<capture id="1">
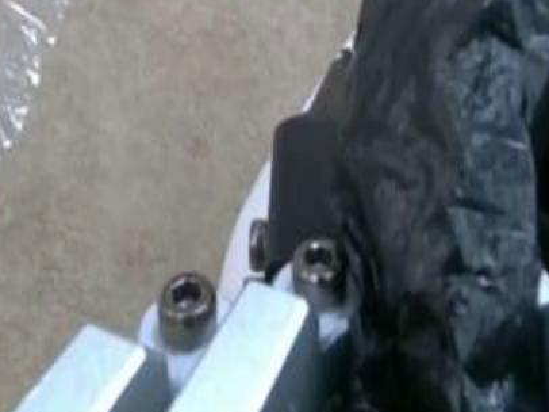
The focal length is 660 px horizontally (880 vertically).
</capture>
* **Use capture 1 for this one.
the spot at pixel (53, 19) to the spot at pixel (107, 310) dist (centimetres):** 19
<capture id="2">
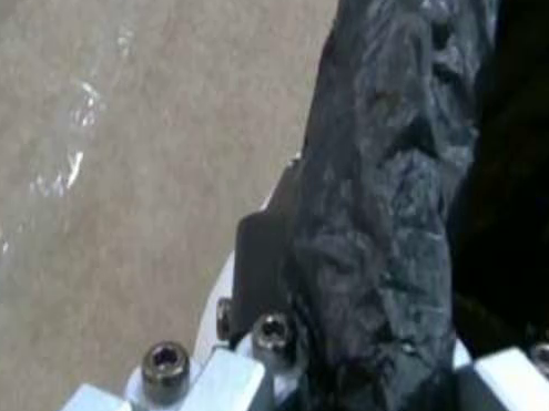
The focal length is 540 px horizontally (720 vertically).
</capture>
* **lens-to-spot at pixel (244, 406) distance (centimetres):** 8
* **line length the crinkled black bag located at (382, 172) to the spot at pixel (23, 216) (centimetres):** 49
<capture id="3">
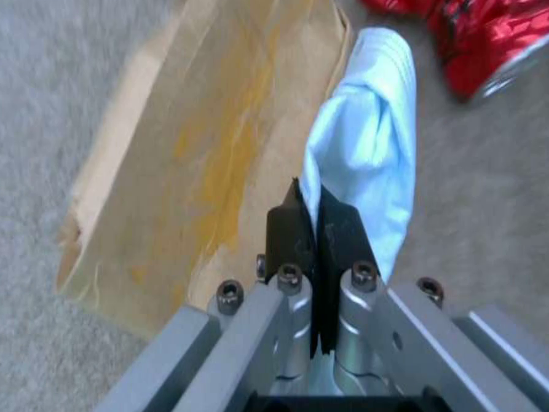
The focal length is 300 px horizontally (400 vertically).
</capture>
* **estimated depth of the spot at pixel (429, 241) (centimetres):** 18
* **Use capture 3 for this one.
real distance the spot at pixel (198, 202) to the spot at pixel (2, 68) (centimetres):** 17
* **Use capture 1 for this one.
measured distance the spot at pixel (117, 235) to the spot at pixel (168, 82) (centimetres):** 11
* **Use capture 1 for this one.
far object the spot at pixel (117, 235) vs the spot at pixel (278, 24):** spot at pixel (278, 24)
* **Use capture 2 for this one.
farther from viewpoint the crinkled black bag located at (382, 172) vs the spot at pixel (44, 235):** spot at pixel (44, 235)
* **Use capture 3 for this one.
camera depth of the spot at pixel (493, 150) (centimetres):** 19
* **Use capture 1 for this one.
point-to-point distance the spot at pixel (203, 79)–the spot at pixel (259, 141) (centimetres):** 6
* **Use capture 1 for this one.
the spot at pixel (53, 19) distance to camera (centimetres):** 54
